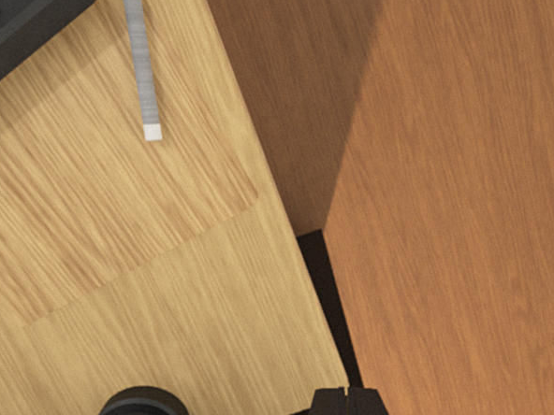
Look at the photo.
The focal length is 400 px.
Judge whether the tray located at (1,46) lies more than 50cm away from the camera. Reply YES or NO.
NO
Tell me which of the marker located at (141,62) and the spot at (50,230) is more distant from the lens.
spot at (50,230)
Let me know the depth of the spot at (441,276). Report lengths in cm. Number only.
119.1
